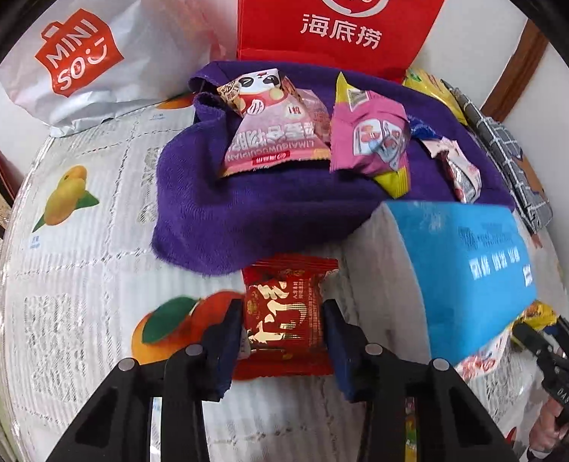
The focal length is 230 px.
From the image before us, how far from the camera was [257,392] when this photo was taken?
102mm

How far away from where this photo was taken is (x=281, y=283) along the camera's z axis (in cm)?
11.0

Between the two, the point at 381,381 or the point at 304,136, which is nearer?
the point at 381,381

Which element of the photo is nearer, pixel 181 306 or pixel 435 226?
pixel 435 226

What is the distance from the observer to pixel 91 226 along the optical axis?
0.13 meters

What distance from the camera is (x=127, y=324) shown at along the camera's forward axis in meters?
0.11

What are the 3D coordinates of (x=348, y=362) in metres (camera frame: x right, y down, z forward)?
(0.022, 0.045, 0.069)

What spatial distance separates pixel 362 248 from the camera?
0.417ft

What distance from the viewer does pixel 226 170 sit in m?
0.15

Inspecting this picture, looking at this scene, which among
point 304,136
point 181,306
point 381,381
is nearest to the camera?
point 381,381

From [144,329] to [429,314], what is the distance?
14.6cm

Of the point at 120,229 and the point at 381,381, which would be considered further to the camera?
the point at 120,229

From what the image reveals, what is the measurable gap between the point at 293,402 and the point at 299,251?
0.292 ft

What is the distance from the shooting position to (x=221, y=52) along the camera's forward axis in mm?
235

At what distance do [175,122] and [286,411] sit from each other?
249 mm

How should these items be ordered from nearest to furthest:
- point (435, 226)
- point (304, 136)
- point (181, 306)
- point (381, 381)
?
point (381, 381)
point (435, 226)
point (181, 306)
point (304, 136)

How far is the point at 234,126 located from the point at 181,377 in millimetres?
145

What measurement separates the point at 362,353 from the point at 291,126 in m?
0.13

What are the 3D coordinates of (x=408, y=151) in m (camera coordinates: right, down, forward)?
(0.133, -0.087, 0.215)

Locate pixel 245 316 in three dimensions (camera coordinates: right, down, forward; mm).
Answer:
(-18, 40, 102)

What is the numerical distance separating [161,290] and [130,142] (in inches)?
5.94

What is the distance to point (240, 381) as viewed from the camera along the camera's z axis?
104 mm

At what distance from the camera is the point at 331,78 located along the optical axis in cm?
23.3
